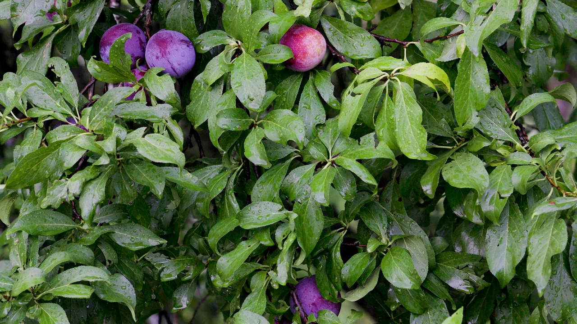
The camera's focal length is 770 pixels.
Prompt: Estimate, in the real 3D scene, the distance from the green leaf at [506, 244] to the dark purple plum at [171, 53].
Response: ~34.3 cm

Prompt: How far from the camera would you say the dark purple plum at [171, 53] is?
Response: ~70.8 cm

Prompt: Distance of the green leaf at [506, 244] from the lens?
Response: ~65.2 cm

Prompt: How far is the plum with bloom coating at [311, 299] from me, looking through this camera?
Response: ~73.2 cm

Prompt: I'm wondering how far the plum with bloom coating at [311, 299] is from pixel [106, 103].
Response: ~26.5 cm

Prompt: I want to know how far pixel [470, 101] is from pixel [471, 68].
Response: ~2.8 cm

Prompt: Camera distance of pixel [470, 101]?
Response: ~63.9 cm

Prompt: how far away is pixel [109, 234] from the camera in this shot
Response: ~68.4 cm

